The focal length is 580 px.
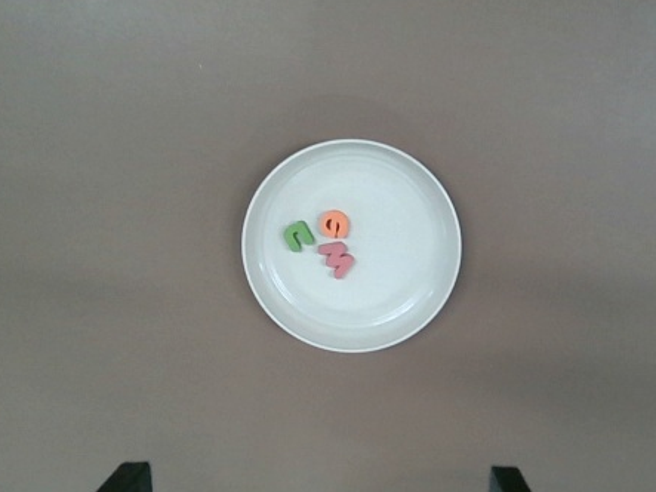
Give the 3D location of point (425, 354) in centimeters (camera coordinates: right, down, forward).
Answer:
(9.8, 10.8, 56.2)

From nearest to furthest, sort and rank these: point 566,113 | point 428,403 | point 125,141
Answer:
point 566,113 < point 125,141 < point 428,403

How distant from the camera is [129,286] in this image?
0.57 metres

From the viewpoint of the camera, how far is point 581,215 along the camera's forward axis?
52.0 centimetres

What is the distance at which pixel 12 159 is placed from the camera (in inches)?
21.58

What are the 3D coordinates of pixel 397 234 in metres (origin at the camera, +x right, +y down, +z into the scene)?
(0.065, -0.010, 0.534)

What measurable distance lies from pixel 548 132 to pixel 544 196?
0.188 ft

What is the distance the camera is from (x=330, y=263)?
1.777 ft

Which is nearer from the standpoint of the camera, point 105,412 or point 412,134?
point 412,134

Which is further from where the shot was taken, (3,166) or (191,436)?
(191,436)

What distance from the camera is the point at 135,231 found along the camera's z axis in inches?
21.88

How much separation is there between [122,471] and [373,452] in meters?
0.48

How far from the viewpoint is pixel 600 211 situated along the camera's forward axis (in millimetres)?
518

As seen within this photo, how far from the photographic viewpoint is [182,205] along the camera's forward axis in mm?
546

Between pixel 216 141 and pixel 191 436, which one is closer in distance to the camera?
pixel 216 141

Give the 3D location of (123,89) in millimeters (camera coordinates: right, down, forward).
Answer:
(-181, -139, 527)

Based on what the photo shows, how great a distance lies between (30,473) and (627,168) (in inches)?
26.94

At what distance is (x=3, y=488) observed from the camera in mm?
632

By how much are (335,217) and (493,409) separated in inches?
10.06

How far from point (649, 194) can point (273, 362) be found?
393 millimetres

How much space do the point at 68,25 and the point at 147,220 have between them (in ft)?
0.59

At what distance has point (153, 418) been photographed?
60.0cm

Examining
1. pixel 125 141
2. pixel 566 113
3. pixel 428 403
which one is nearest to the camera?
pixel 566 113
